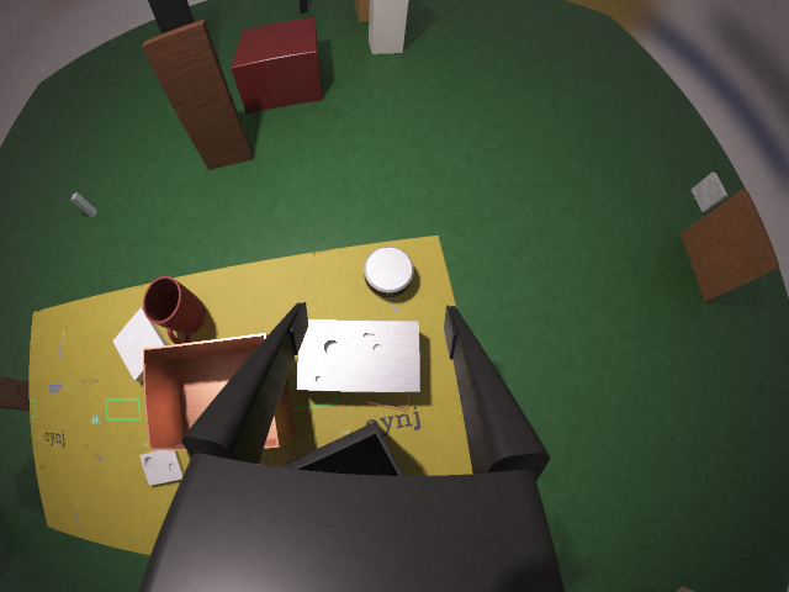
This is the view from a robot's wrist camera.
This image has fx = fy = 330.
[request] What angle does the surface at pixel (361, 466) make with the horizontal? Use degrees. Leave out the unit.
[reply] 0
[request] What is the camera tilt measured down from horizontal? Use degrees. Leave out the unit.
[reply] 72
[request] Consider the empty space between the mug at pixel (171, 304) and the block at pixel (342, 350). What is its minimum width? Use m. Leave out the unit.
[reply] 0.19
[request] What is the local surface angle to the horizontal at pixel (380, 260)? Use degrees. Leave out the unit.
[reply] 0
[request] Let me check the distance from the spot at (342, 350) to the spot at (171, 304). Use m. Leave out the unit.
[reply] 0.34
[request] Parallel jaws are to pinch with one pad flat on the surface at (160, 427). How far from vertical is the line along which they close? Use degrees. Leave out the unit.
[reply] 90
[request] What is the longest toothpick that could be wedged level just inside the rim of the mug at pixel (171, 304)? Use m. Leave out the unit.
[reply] 0.07
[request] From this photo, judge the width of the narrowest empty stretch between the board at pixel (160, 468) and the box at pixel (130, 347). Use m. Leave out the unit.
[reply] 0.13
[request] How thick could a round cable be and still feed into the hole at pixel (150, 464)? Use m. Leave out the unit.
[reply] 0.03
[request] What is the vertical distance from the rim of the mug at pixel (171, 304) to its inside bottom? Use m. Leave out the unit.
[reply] 0.09
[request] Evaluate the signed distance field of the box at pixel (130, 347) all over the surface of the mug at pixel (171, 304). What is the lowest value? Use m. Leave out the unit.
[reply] 0.03
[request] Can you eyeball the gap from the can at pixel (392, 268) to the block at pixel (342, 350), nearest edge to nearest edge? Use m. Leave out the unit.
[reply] 0.05
